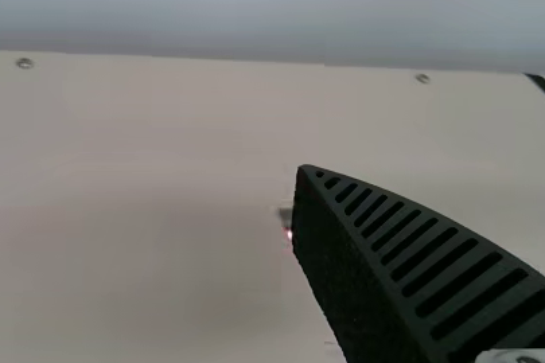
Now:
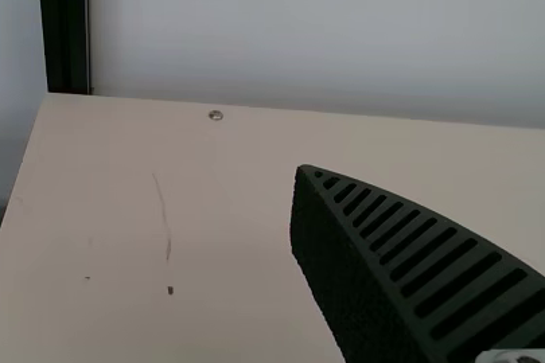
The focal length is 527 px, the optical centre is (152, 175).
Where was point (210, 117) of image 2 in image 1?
[19, 65]
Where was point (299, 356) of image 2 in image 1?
[102, 300]
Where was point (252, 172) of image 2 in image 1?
[61, 121]
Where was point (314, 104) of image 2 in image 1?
[132, 48]
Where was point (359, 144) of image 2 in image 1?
[171, 86]
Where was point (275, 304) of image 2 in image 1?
[79, 252]
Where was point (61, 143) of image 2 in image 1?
out of view
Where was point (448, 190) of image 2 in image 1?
[252, 125]
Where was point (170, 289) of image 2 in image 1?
out of view
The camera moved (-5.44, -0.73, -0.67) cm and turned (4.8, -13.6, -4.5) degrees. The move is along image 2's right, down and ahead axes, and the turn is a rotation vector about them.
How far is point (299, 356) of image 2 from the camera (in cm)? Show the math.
In image 1: (102, 300)
Lens distortion: small
With the camera's turn undone = (102, 300) rotated by (-4.8, 13.6, 4.5) degrees = (216, 349)
Shift in x = 216 - 299 = -83 px
Pixels from centre = 216 - 152 = 64 px
Depth = (focal length * move right - pixels from centre * move ahead) / shift = (527 * (-5.44) - 64 * (-0.67)) / (-83) = (-2866.88 - (-42.88)) / (-83) = -2824 / (-83) = 34.0 cm
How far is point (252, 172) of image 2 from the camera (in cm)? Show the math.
In image 1: (61, 121)
Lens distortion: small
With the camera's turn undone = (61, 121) rotated by (-4.8, 13.6, 4.5) degrees = (190, 164)
Shift in x = 190 - 252 = -62 px
Pixels from centre = 190 - 152 = 38 px
Depth = (focal length * move right - pixels from centre * move ahead) / shift = (527 * (-5.44) - 38 * (-0.67)) / (-62) = (-2866.88 - (-25.46)) / (-62) = -2841.42 / (-62) = 45.8 cm
